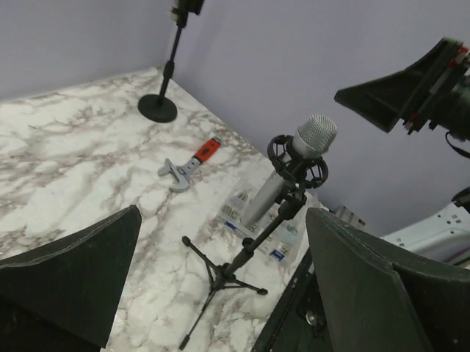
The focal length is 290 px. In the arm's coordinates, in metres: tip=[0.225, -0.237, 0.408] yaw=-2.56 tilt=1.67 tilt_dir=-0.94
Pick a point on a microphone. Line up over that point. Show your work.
Microphone: pixel (292, 170)
Going straight down, the gripper lands: below the image
Gap right in the image: about 0.132 m
Gap up in the image: about 0.194 m
Image right, in the arm's axes = (cos(yaw), sin(yaw)) = (cos(-2.56), sin(-2.56)) = (-0.836, -0.549)
Image up, in the arm's axes = (-sin(yaw), cos(yaw)) = (0.549, -0.836)
Move = gap right * image right + gap up * image up = 0.132 * (-0.836, -0.549) + 0.194 * (0.549, -0.836) = (-0.004, -0.235) m
New position = tip + move = (0.225, -0.237) + (-0.004, -0.235) = (0.221, -0.472) m
Distance to move = sqrt((-0.004)^2 + (-0.235)^2) = 0.235 m
Lined up already (within 0.02 m)? 0.235 >= 0.02, so no
